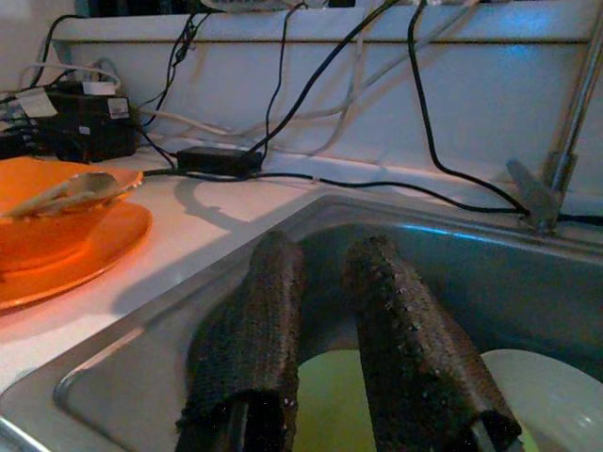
The spot at (46,339) lies at roughly 9.2 inches from the camera.
Of the spot at (57,277) and the spot at (53,379), the one with the larger depth is the spot at (57,277).
Seen from the camera, the spot at (490,15) lies at a depth of 15.6 inches.
Checking the spot at (219,84) against the spot at (294,37), the farther from the camera turns out to be the spot at (219,84).
The 3D distance between the spot at (490,15) and the spot at (46,339) comes to 19.2 inches.
